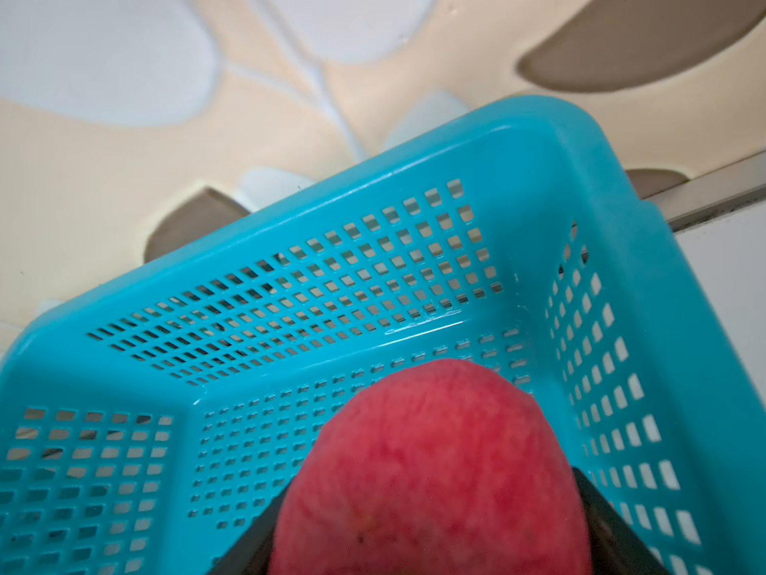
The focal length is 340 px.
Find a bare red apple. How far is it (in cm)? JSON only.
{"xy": [433, 501], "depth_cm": 6.4}
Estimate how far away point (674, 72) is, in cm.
15.4
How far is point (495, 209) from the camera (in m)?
0.154
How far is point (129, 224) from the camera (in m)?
0.174
